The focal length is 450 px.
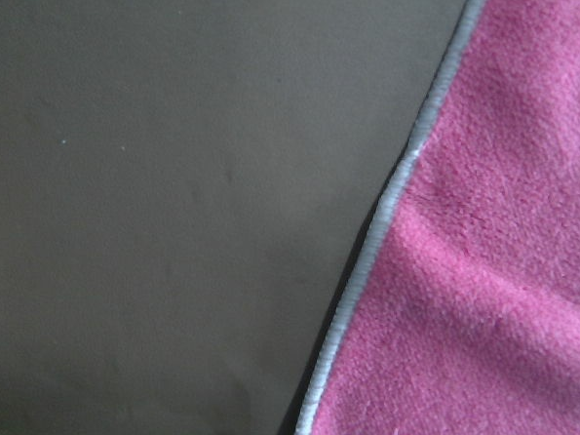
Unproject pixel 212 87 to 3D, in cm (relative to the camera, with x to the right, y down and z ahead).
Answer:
(-2.8, -4.6, 16.2)

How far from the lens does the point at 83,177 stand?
16.0cm

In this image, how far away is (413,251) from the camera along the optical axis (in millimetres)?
160

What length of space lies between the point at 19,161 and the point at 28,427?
9.4cm

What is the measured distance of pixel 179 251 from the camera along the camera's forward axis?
16.2 centimetres

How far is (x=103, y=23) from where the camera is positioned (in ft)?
0.525

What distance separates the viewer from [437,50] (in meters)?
0.166

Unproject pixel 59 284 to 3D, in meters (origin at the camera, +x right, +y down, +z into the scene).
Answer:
(-0.081, 0.024, 0.160)

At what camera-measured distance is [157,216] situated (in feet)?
0.529

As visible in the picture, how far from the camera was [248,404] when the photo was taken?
0.535 ft

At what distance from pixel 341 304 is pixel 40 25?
145 millimetres

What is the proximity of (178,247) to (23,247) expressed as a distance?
0.177 feet

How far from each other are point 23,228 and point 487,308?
0.542ft

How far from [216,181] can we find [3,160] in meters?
0.075

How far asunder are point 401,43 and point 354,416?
0.445ft

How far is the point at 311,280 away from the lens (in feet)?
0.539

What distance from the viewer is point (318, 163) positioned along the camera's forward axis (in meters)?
0.164

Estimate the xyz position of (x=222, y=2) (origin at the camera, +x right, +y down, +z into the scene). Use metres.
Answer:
(-0.024, -0.077, 0.162)
